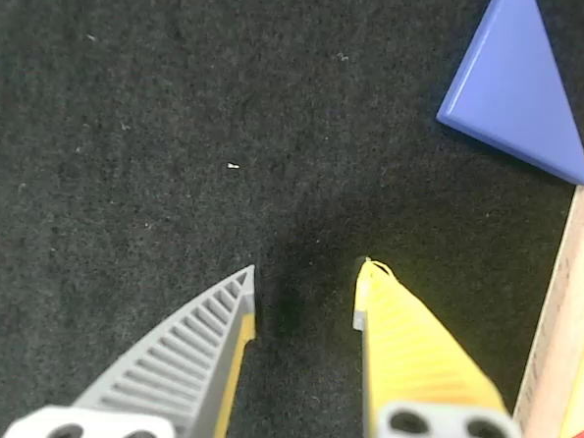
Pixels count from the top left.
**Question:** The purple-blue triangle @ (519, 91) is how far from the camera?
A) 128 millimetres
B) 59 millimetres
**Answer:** A)

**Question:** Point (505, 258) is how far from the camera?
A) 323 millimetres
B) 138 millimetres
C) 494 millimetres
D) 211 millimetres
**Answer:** B)

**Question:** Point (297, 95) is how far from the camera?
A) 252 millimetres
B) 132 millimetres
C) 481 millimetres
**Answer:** B)

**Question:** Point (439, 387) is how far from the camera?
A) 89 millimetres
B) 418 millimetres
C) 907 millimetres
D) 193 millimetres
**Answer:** A)

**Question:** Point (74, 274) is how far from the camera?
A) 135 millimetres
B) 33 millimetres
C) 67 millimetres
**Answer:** A)

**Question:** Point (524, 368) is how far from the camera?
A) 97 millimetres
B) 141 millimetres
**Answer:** B)

